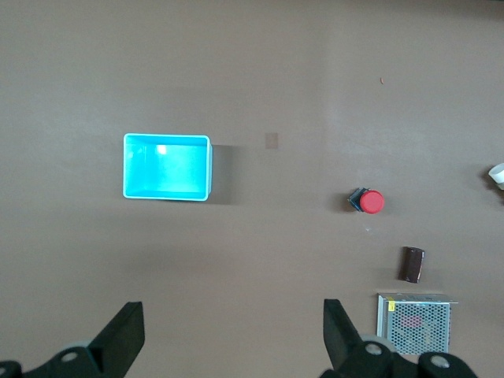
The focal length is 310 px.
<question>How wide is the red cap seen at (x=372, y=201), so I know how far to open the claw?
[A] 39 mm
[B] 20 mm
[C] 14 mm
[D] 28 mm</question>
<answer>[A] 39 mm</answer>
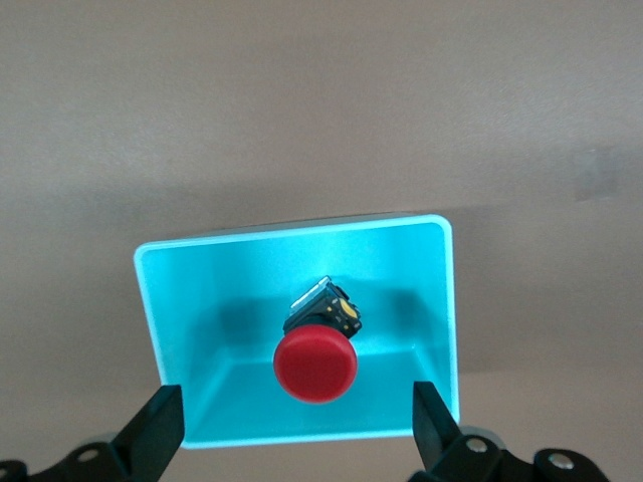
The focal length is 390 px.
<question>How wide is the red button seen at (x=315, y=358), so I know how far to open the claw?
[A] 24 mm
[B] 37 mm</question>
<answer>[B] 37 mm</answer>
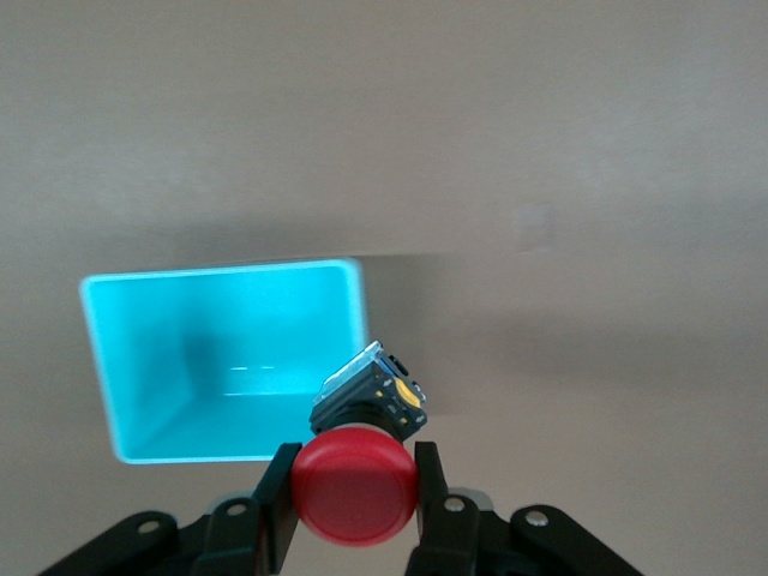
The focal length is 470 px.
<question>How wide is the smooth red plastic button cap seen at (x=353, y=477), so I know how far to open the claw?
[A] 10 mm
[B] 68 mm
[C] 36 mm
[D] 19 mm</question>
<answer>[C] 36 mm</answer>
